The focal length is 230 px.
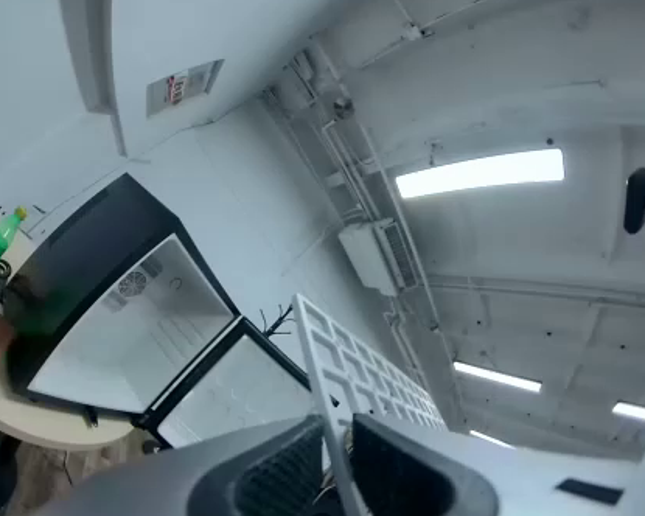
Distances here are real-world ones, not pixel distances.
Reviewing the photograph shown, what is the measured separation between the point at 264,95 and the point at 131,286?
259.8 centimetres

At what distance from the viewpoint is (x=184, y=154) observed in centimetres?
204.2

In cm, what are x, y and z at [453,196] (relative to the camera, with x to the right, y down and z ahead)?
(126.5, -64.3, 212.4)

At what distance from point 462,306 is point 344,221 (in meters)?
2.10

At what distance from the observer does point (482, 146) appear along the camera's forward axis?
151.4cm

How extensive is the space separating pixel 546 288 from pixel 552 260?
358 mm

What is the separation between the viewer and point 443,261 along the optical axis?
2.65 meters

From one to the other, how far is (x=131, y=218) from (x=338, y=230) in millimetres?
2658

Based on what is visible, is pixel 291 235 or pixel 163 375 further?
pixel 291 235

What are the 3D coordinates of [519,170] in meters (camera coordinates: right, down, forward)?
(1.180, -0.592, 1.152)

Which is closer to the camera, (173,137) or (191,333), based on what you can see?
(191,333)

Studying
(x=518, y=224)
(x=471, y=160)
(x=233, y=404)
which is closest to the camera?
(x=233, y=404)

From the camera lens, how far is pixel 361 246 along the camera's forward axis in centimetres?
270.1

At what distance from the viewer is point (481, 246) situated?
86.58 inches

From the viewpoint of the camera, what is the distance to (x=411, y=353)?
327.7 cm

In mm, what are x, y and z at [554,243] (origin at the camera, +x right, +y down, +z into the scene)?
(2106, -232, 1609)

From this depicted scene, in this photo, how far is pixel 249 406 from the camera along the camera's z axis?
593 millimetres

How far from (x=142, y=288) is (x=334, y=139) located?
2.23m

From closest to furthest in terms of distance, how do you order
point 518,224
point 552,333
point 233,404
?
point 233,404
point 518,224
point 552,333

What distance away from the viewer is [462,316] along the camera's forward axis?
311.2 cm

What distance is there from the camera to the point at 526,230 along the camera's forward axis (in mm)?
1767

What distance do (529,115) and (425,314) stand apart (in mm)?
2922

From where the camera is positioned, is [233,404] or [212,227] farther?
[212,227]
